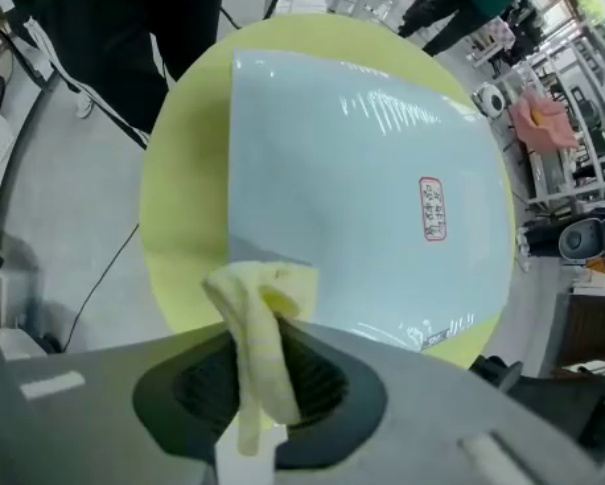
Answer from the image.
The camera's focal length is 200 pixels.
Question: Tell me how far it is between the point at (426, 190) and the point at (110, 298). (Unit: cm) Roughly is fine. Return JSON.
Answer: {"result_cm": 120}

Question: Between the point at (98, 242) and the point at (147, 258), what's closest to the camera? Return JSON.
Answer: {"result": "point at (147, 258)"}

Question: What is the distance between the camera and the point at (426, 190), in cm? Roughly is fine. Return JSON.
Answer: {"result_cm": 16}

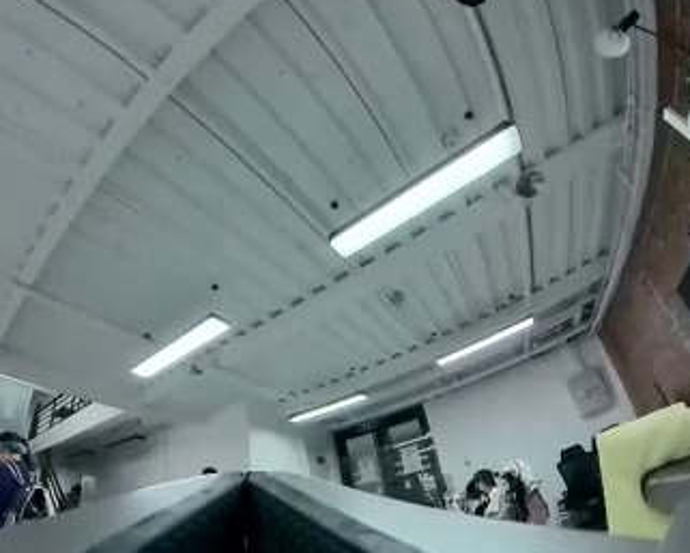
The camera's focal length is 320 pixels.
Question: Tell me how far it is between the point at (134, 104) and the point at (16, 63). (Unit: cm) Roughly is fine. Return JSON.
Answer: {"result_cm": 65}

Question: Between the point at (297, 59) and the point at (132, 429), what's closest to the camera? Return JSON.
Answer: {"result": "point at (297, 59)"}

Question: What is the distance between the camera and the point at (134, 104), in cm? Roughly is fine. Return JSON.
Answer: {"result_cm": 119}

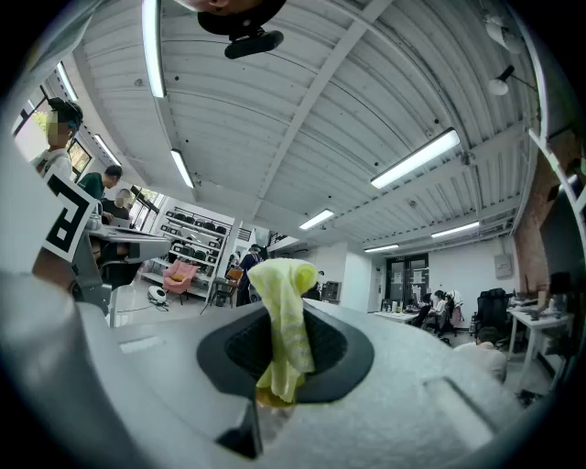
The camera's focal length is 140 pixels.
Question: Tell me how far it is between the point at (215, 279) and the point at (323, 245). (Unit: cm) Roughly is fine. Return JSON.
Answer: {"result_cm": 398}

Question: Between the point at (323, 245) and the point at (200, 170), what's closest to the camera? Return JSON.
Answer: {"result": "point at (200, 170)"}

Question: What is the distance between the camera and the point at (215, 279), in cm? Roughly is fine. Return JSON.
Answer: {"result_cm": 310}

